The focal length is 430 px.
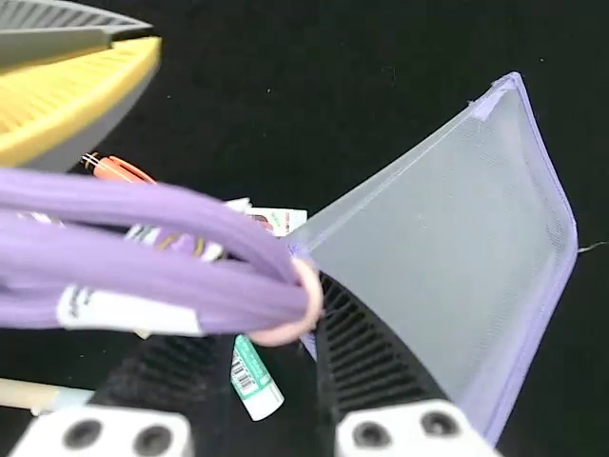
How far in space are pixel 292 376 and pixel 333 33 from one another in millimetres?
219

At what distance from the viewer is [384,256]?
7.43 inches

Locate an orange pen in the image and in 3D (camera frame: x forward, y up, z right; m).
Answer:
(119,170), at (0.244, 0.030, -0.101)

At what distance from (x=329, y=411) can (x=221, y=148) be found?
218 mm

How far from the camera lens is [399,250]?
19.1cm

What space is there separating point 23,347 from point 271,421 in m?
0.14

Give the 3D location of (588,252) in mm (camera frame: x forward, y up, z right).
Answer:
(295, -19, 197)

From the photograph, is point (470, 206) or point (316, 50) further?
point (316, 50)

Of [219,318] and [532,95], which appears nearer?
[219,318]

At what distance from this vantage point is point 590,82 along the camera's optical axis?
320mm

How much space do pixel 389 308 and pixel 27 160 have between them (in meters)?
0.14

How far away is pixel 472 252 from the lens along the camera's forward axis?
0.661ft

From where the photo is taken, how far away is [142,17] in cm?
26.7

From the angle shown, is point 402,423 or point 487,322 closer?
point 402,423

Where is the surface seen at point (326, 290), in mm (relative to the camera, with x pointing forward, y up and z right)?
(89, -14, 6)

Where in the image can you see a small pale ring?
(297, 319)

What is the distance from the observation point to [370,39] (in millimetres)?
293

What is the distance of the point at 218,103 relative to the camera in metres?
0.27

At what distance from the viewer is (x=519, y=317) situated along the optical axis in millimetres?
204
